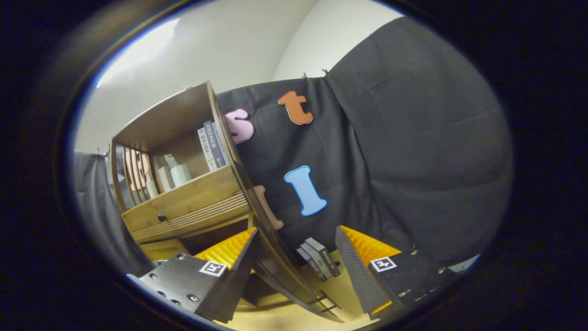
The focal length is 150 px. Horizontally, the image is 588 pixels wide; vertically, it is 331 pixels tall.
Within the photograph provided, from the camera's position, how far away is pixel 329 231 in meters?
0.747

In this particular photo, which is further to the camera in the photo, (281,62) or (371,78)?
(281,62)

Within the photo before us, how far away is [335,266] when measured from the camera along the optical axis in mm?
511

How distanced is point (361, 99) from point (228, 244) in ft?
3.047

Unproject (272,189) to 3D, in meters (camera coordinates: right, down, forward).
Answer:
(-0.112, 0.119, 0.727)

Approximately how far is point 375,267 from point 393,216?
0.978m

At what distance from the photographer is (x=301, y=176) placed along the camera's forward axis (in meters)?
0.769

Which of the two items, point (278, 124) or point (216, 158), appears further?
point (278, 124)

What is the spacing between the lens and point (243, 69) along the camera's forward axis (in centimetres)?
198.4

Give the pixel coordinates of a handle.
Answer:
(329, 301)

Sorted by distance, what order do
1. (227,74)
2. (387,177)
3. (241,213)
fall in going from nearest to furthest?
1. (241,213)
2. (387,177)
3. (227,74)

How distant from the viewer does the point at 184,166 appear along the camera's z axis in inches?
17.92

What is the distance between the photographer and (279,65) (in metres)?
2.053

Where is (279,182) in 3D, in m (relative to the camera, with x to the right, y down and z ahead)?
(-0.078, 0.081, 0.744)

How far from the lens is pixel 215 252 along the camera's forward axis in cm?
9.0

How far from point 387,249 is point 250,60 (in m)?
2.918

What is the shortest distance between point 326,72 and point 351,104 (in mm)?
473

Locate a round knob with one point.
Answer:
(161, 217)

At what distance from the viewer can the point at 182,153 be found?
629mm
